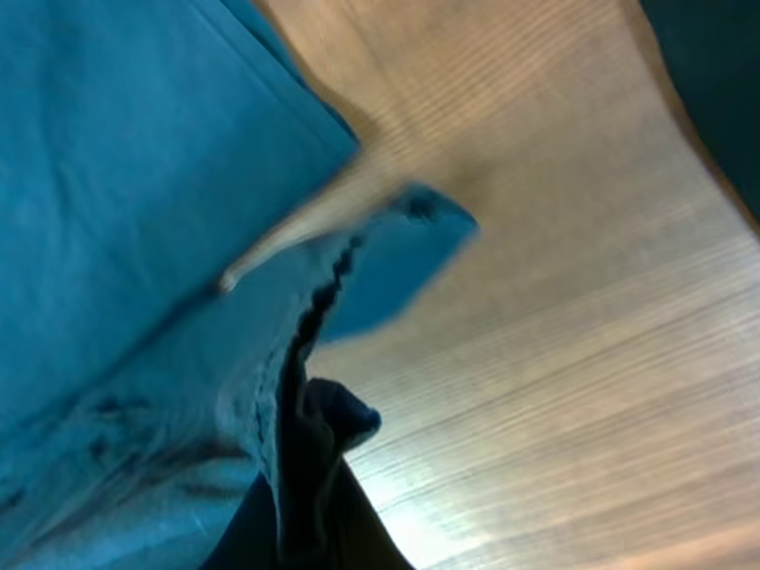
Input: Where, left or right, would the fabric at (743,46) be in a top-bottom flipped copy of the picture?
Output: right
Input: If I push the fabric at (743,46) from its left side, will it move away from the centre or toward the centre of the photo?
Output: away from the centre
